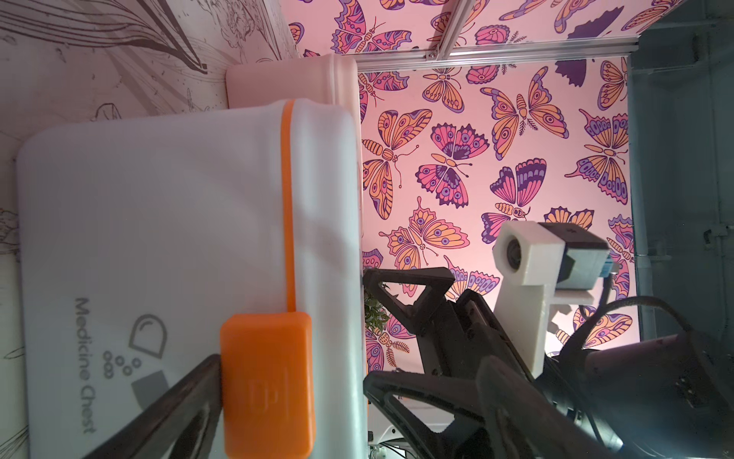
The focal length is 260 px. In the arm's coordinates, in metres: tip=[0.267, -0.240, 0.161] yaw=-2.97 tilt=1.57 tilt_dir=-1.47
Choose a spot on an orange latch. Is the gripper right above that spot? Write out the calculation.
Orange latch: at (265, 381)
Going straight down, the gripper lands at: (154, 380)
Gap right in the image ≈ -0.012 m, after correcting for the viewing angle (in raw pixels, the point is right of the landing spot)
Gap up in the image ≈ -0.009 m
Image right, in the arm's axes = (cos(yaw), sin(yaw)) = (cos(-2.97), sin(-2.97)) = (-0.985, -0.171)
Image up, in the arm's axes = (-sin(yaw), cos(yaw)) = (0.171, -0.985)
Move = gap right × image right + gap up × image up = -0.012 × (-0.985, -0.171) + (-0.009) × (0.171, -0.985) = (0.010, 0.011) m
New position = tip + move = (0.267, -0.240) + (0.010, 0.011) = (0.277, -0.229) m
Length of the move = √(0.010² + 0.011²) = 0.015 m
Lined up (within 0.02 m)? 0.015 < 0.02, so yes
